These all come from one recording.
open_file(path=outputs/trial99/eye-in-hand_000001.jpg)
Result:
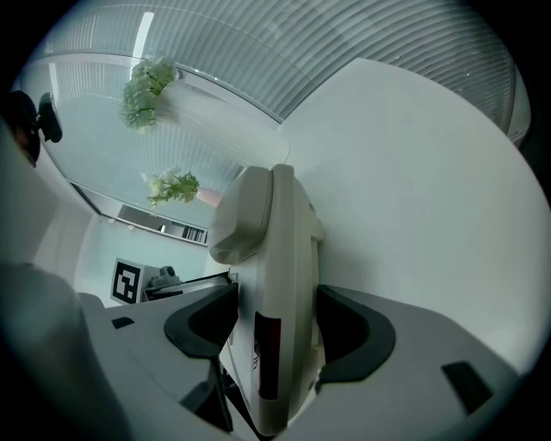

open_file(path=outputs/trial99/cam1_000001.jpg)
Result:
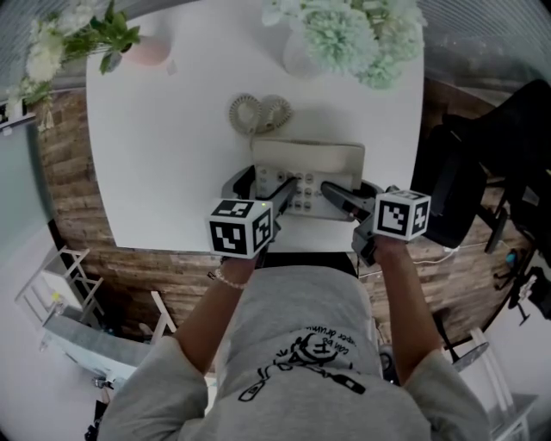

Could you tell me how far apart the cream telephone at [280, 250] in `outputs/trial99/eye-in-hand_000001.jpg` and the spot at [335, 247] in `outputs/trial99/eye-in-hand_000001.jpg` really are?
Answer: 63 mm
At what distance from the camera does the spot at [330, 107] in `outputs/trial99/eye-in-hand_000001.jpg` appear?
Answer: 153 mm
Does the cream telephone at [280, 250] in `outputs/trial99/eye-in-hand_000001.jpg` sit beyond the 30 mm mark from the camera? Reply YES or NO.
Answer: YES
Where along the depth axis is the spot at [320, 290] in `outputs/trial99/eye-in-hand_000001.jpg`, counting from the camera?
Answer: 77 mm
